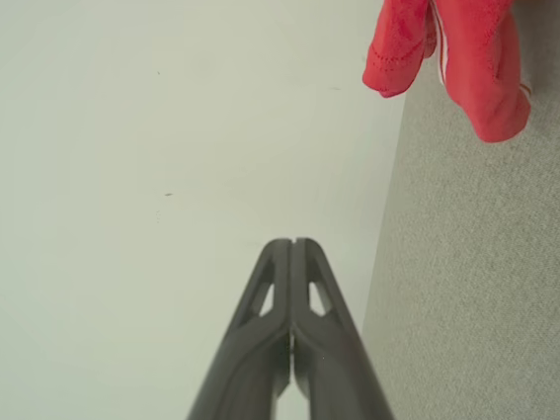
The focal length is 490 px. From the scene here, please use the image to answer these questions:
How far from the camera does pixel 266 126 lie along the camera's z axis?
58.0 cm

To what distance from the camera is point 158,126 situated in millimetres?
580

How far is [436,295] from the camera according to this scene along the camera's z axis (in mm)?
326

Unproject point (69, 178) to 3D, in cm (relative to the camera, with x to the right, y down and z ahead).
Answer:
(-25.5, -3.9, 60.7)

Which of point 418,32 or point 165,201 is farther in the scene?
point 165,201

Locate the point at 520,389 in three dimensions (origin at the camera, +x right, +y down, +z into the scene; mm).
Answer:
(109, 82, 215)

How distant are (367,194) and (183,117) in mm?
249

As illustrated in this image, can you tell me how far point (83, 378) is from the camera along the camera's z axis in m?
0.783

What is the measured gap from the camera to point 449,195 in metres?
0.304

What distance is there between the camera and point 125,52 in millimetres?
535

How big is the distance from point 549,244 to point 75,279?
0.629 metres

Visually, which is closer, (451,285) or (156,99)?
(451,285)

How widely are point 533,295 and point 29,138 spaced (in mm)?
562

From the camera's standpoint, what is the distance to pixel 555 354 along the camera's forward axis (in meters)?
0.192

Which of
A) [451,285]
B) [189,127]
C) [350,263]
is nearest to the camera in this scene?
[451,285]

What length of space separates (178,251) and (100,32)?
291 millimetres

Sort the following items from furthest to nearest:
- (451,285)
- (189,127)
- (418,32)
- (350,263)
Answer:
1. (350,263)
2. (189,127)
3. (451,285)
4. (418,32)

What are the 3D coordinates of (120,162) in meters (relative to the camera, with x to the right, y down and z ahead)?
(-0.193, -0.058, 0.603)

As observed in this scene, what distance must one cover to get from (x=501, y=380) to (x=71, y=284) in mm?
600

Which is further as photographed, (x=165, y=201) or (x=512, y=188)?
(x=165, y=201)

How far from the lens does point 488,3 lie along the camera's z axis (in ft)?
0.524

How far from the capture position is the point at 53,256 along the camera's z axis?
2.176ft

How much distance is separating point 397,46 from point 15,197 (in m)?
0.570
